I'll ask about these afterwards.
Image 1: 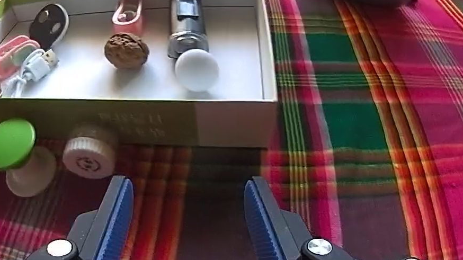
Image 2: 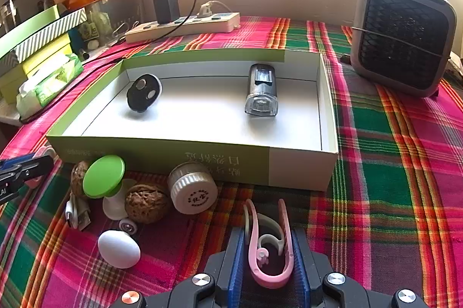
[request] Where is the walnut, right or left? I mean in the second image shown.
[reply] Left
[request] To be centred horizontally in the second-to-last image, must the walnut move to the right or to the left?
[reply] Right
